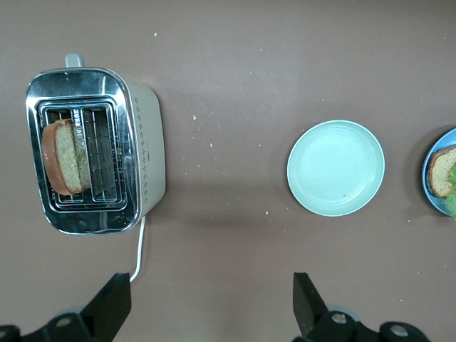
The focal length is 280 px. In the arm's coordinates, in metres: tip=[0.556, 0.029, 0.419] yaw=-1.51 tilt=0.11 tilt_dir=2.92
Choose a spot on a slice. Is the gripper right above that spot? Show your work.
Slice: at (64, 158)
Going straight down, the gripper lands at: (231, 163)
Gap right in the picture ≈ -0.221 m
Gap up in the picture ≈ 0.045 m
Picture right, in the arm's axes = (cos(yaw), sin(yaw)) = (cos(-1.51), sin(-1.51)) = (0.061, -0.998)
Picture up, in the arm's axes = (-sin(yaw), cos(yaw)) = (0.998, 0.061)
Move = gap right × picture right + gap up × picture up = -0.221 × (0.061, -0.998) + 0.045 × (0.998, 0.061) = (0.031, 0.223) m
Target = tip + move = (0.556, 0.029) + (0.031, 0.223) = (0.587, 0.252) m
Length of the move = √(0.031² + 0.223²) = 0.225 m
Lined up (within 0.02 m)? 0.225 ≥ 0.02, so no
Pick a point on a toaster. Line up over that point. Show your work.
Toaster: at (112, 110)
Going straight down, the gripper lands at: (231, 163)
Gap right in the picture ≈ -0.163 m
Gap up in the picture ≈ 0.108 m
Picture right, in the arm's axes = (cos(yaw), sin(yaw)) = (cos(-1.51), sin(-1.51)) = (0.061, -0.998)
Picture up, in the arm's axes = (-sin(yaw), cos(yaw)) = (0.998, 0.061)
Move = gap right × picture right + gap up × picture up = -0.163 × (0.061, -0.998) + 0.108 × (0.998, 0.061) = (0.098, 0.169) m
Target = tip + move = (0.556, 0.029) + (0.098, 0.169) = (0.654, 0.198) m
Length of the move = √(0.098² + 0.169²) = 0.195 m
Lined up before moving (within 0.02 m)? 0.195 ≥ 0.02, so no
